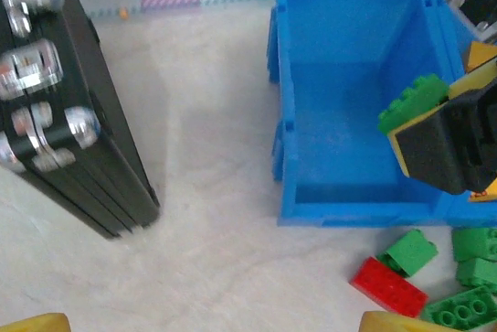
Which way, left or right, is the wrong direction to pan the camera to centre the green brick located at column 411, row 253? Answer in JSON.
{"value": "left"}
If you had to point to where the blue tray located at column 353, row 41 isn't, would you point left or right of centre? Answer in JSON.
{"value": "left"}
